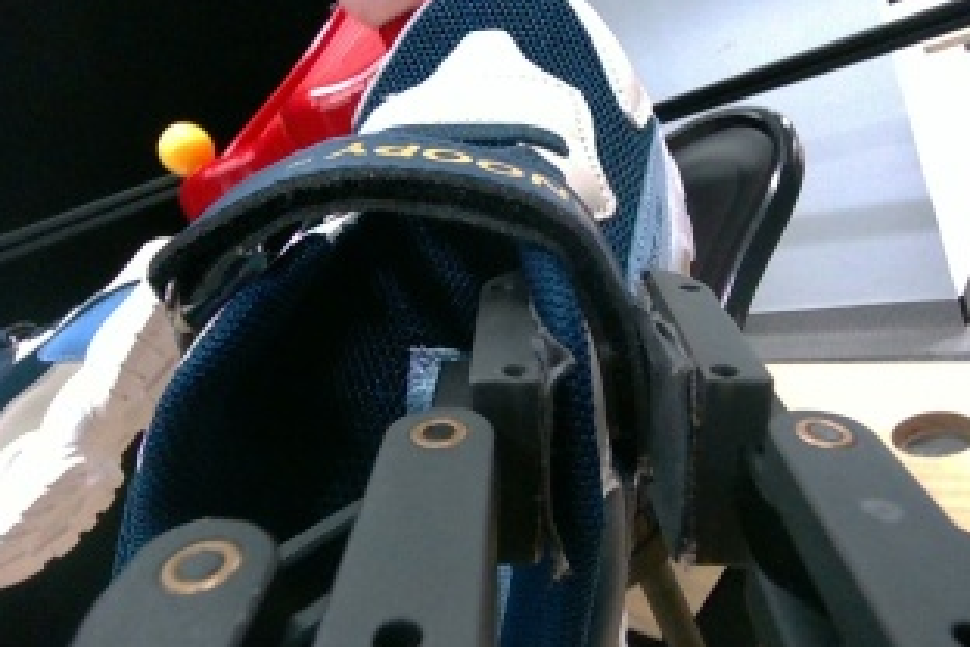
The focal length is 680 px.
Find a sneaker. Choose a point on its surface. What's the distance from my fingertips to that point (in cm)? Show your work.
Where the fingertips would meet: pixel (586, 337), depth ≈ 11.2 cm
Sneaker: pixel (20, 465), depth ≈ 36.7 cm
Ahead = object depth - fingertip depth = 36.7 - 11.2 = 25.5 cm
Right of the fingertips ≈ -29.0 cm
Down from the fingertips ≈ 8.9 cm
Distance = √(ahead² + right² + down²) = √(25.5² + (-29.0)² + 8.9²) = 39.6 cm
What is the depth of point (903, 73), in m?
1.488
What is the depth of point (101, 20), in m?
1.141
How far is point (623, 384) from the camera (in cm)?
9.8
